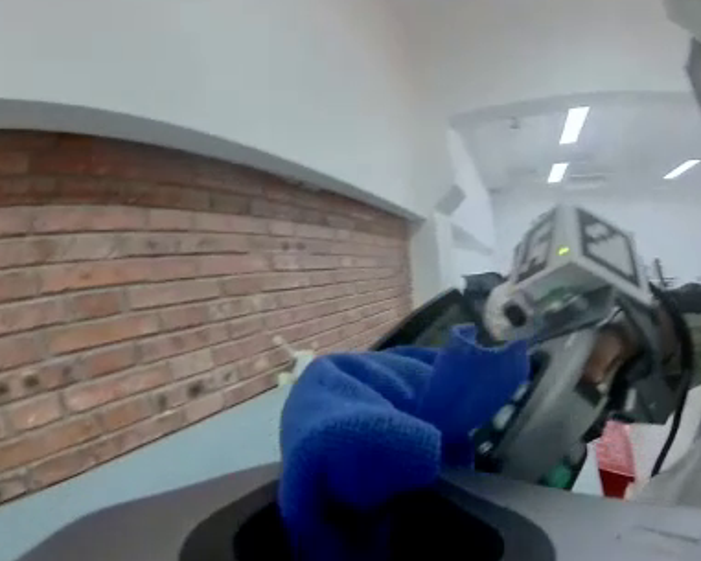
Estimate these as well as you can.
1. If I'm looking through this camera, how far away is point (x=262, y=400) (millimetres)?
Approximately 708 millimetres.
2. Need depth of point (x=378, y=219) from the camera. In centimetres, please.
It's about 150.1 centimetres away.
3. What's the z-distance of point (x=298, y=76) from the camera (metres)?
Looks like 0.812 metres.
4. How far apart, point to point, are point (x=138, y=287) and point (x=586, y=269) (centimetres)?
They're about 71.0 centimetres apart.
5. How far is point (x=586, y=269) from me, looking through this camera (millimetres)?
Approximately 128 millimetres.
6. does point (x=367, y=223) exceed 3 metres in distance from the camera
No.
